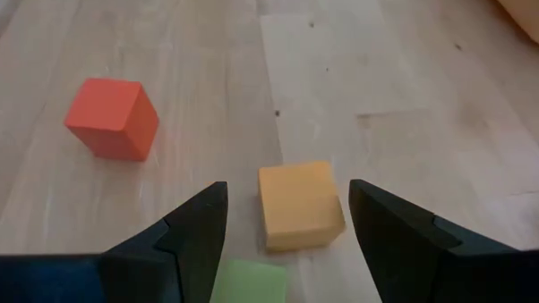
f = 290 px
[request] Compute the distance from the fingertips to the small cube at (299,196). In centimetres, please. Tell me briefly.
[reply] The small cube at (299,196) is 0.9 centimetres away.
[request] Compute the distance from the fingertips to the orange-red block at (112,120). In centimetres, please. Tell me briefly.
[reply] The orange-red block at (112,120) is 8.6 centimetres away.
